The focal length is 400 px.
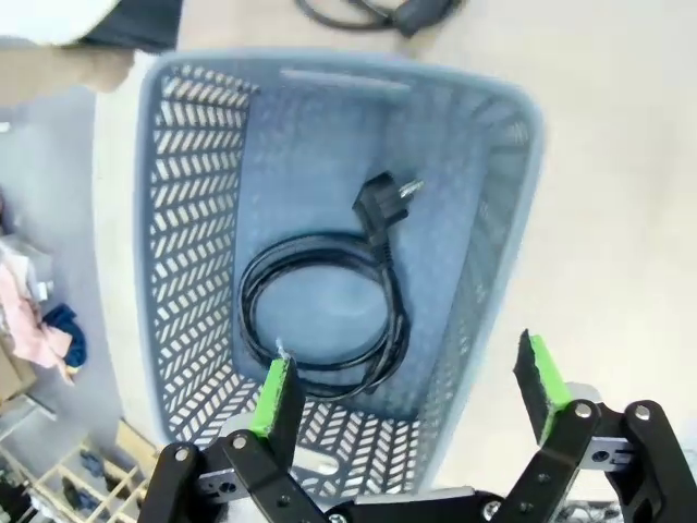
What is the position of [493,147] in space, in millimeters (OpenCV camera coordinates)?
(104, -86, 263)

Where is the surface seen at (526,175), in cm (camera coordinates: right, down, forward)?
(8.1, -4.2, 16.5)

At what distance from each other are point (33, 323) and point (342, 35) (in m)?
2.342

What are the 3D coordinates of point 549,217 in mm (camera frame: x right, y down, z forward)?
(158, -40, 283)

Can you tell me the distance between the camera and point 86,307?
183.3 cm

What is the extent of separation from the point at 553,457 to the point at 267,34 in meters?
0.341

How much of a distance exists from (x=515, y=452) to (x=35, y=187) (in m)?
2.406

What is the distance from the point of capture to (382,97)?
281 mm

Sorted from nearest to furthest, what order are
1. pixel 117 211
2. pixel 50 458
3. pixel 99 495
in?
pixel 117 211, pixel 99 495, pixel 50 458

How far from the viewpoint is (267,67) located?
0.203m

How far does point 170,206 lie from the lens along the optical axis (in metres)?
0.252

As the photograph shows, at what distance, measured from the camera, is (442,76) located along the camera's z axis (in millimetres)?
160

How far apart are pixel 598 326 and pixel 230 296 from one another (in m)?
0.340

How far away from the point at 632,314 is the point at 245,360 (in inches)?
14.83

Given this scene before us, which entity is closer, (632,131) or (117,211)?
(632,131)

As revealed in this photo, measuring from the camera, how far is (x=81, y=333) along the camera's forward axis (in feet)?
6.332

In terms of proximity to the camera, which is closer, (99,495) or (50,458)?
(99,495)

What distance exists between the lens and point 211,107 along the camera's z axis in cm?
26.0

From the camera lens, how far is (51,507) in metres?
1.656

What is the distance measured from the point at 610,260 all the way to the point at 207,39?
1.314ft

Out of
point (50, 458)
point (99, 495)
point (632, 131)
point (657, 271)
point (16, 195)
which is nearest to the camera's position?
point (632, 131)

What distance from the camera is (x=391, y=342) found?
12.87 inches

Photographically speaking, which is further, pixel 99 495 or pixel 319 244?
pixel 99 495
